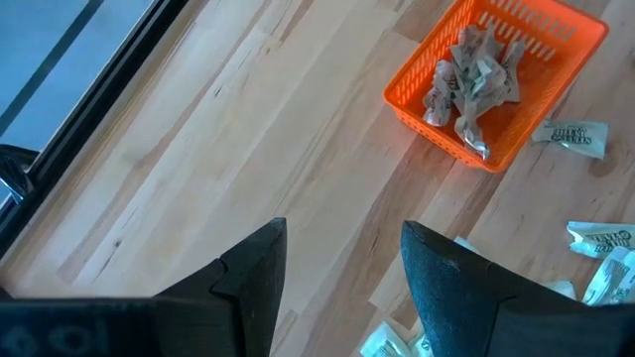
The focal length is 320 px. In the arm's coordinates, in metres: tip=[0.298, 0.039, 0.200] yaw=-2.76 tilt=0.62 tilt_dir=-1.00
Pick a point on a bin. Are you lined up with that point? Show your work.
Bin: at (496, 79)
Spot straight below the gripper: (360, 256)
Offset right in the picture ≈ 0.129 m
Offset up in the picture ≈ 0.154 m
Picture right, in the arm's axes = (cos(yaw), sin(yaw)) = (cos(-2.76), sin(-2.76)) = (-0.928, -0.372)
Picture up, in the arm's axes = (-sin(yaw), cos(yaw)) = (0.372, -0.928)
Move = offset right × picture right + offset up × picture up = 0.129 × (-0.928, -0.372) + 0.154 × (0.372, -0.928) = (-0.062, -0.191) m
New position = tip + move = (0.298, 0.039) + (-0.062, -0.191) = (0.236, -0.152) m
Length of the move = √((-0.062)² + (-0.191)²) = 0.201 m
Lined up (within 0.02 m)? 0.201 ≥ 0.02, so no
